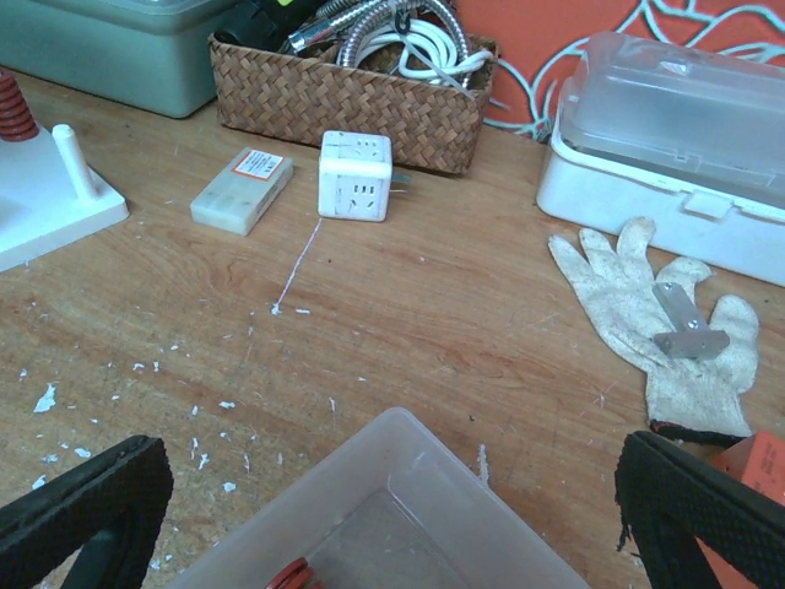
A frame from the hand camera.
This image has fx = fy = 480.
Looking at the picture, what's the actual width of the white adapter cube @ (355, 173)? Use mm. about 57 mm
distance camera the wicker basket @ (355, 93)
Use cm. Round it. about 43 cm
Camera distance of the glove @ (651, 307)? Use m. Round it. about 0.38 m
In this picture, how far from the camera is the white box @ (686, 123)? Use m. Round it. about 0.37 m
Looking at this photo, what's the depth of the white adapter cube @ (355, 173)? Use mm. about 373 mm
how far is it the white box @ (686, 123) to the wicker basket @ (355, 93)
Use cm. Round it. about 27 cm
